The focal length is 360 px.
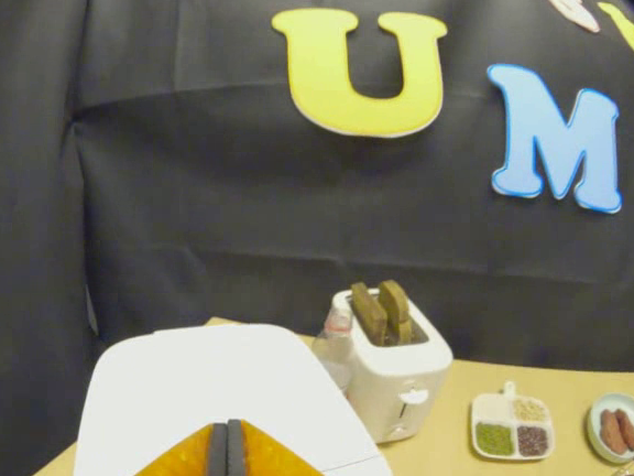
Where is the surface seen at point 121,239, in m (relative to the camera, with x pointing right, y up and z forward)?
(-0.509, 0.004, 0.822)

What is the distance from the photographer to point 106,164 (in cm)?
76.3

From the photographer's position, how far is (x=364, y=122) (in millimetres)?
666

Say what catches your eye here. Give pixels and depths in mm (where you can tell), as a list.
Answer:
- white rice cooker [200, 388]
- white toaster [390, 365]: 423 mm
- divided dish [512, 425]

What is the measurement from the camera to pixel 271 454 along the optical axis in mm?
107

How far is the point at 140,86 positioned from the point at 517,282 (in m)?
1.012

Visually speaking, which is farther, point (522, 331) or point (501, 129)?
point (522, 331)

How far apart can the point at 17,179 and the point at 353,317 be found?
0.765 metres

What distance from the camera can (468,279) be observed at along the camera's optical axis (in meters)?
0.742

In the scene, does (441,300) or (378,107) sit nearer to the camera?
(378,107)

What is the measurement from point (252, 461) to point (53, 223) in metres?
0.838

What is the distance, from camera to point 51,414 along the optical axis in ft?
1.996

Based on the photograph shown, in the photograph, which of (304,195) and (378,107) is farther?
(304,195)

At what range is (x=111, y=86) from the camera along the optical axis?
0.698m

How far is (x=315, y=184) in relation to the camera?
727 mm

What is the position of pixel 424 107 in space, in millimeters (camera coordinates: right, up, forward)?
(227, 292, 639)

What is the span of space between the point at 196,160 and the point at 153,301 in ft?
1.495

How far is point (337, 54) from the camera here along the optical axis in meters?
0.635
